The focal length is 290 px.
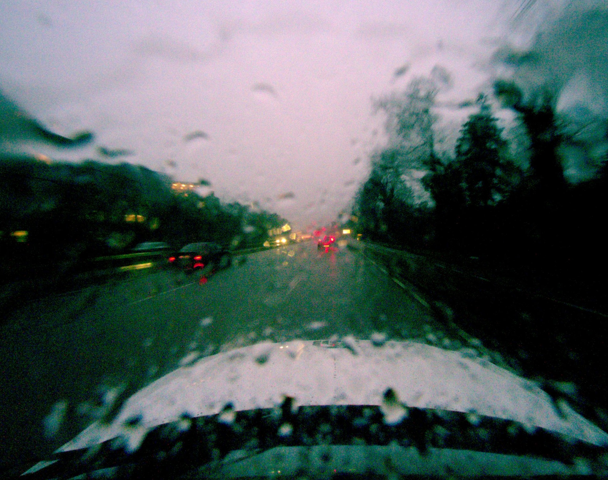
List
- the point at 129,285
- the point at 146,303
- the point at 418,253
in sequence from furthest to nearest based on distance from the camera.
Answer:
the point at 418,253 > the point at 129,285 > the point at 146,303

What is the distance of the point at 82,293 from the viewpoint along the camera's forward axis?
379 inches

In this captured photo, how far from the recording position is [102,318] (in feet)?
20.0

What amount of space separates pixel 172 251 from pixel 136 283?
5.74 ft

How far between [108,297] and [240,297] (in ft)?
12.8

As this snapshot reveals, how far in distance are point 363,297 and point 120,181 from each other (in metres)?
43.8

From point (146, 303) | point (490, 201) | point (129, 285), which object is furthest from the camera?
point (490, 201)

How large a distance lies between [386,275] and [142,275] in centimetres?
973

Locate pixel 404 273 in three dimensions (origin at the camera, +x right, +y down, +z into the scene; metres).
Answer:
(3.78, 1.21, 10.30)

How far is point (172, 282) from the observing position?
12371 mm

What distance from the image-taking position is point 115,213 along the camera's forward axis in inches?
1671

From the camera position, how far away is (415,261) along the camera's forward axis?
46.3 ft

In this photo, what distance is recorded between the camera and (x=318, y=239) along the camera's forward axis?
86.3 feet

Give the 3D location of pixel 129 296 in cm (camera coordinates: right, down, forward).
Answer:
(-475, 153, 849)

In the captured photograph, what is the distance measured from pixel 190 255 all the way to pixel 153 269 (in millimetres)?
1472

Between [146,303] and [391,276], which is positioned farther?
[391,276]

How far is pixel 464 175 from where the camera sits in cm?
2971

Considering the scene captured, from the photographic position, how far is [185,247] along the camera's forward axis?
12.6 meters

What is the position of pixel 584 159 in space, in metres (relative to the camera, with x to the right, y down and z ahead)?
(13.02, -3.66, 11.87)

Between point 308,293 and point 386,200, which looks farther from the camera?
point 386,200

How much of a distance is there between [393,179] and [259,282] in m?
30.5

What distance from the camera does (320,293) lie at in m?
7.27

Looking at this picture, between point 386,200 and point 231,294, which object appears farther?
point 386,200
